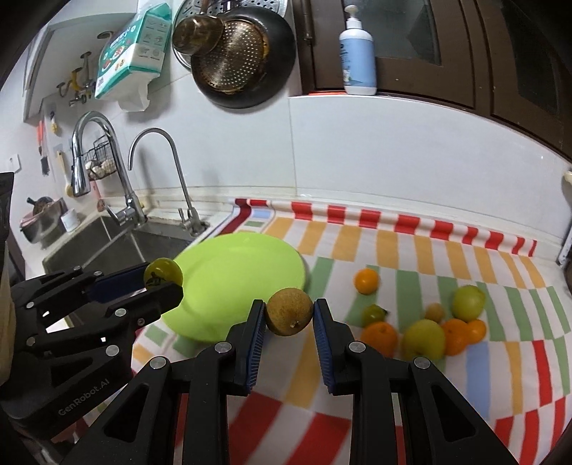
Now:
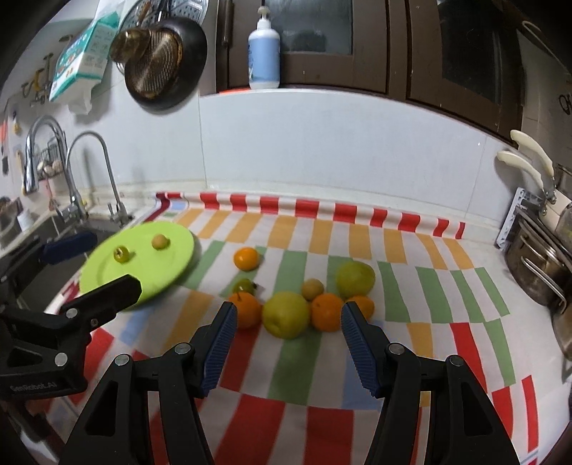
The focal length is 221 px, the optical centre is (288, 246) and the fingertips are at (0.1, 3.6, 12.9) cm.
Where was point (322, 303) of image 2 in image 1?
[453, 329]
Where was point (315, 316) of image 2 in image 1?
[448, 342]
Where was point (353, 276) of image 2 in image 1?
[471, 300]
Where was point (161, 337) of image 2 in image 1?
[284, 373]
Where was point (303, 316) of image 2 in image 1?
[442, 344]
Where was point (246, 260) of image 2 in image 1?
[368, 283]
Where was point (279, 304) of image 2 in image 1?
[423, 334]
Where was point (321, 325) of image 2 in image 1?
[451, 351]
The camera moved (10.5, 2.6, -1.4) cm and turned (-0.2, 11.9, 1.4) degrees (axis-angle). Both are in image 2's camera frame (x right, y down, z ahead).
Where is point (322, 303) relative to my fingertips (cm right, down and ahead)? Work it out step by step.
Match in image 1: (453, 329)
Lens distortion: too large to triangulate
Estimated depth ≈ 22.3 cm
Right of the camera ≈ 3.4 cm
Down from the camera ≈ 6.0 cm
From the fingertips = (right, down, depth) − fingertips = (3.4, 6.0, 22.3) − (0.1, 3.6, 12.9) = (3.3, 2.4, 9.4) cm
Would closing now pinch that exact spot? no
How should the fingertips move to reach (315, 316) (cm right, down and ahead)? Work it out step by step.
Match in image 1: (448, 342)
Lens distortion: too large to triangulate
Estimated depth ≈ 21.9 cm
Right of the camera ≈ 2.7 cm
Down from the camera ≈ 7.2 cm
From the fingertips = (right, down, depth) − fingertips = (2.7, 7.2, 21.9) − (0.1, 3.6, 12.9) = (2.6, 3.6, 9.0) cm
Would closing now pinch that exact spot? no
